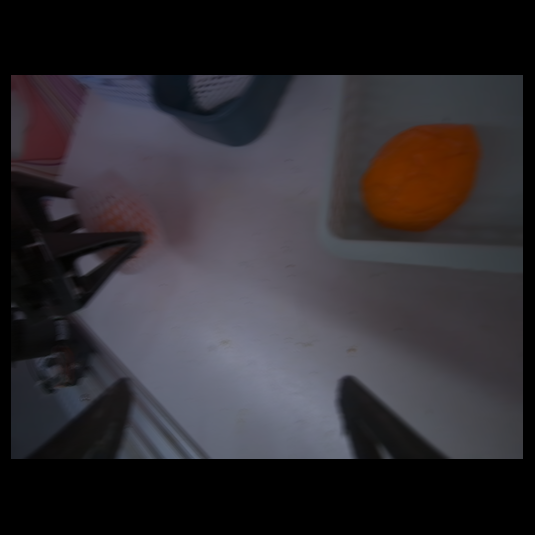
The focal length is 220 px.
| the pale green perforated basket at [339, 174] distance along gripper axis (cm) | 10.7 |
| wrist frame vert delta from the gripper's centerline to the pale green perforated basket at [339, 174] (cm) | up by 7.4 |
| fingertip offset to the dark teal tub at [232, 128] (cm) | left by 0.7, up by 10.9 and forward by 21.5 |
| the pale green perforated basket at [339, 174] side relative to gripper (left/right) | right |
